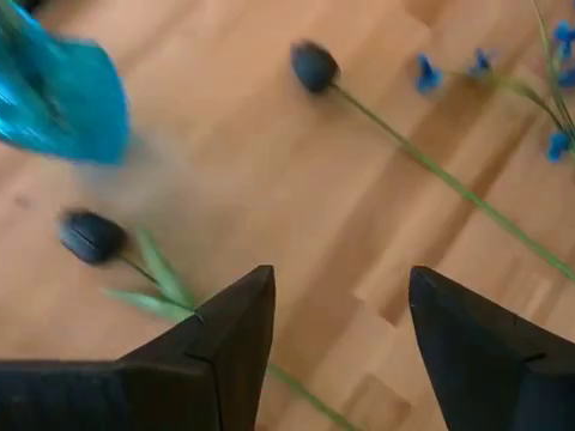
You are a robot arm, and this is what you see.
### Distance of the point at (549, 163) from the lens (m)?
0.341

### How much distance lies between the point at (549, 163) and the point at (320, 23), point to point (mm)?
249

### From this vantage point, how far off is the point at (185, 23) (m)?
0.357

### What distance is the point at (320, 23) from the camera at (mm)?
364

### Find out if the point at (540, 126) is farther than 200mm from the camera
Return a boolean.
true

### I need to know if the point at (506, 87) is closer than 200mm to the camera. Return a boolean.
false

